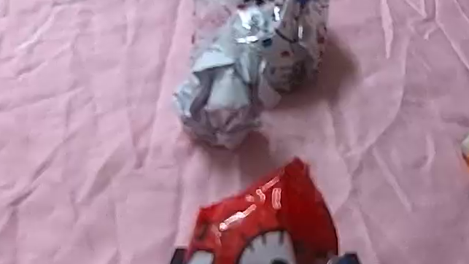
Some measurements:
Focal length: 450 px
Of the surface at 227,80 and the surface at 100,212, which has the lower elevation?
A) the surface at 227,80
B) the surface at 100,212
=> B
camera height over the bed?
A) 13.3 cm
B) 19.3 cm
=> A
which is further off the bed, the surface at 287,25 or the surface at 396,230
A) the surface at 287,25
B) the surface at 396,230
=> A
